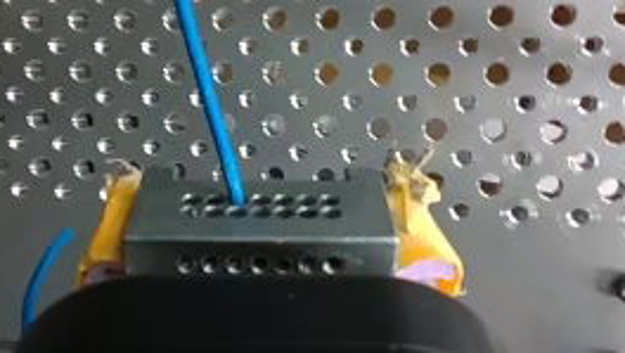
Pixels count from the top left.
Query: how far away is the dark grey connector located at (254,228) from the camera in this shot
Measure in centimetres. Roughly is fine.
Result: 11 cm
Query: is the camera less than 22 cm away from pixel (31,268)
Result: No
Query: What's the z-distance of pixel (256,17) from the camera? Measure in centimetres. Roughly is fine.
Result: 29 cm
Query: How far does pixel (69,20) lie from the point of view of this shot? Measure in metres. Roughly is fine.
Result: 0.30 m
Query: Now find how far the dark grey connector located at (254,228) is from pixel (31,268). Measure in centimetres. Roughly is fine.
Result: 25 cm
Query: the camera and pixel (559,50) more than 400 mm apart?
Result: No
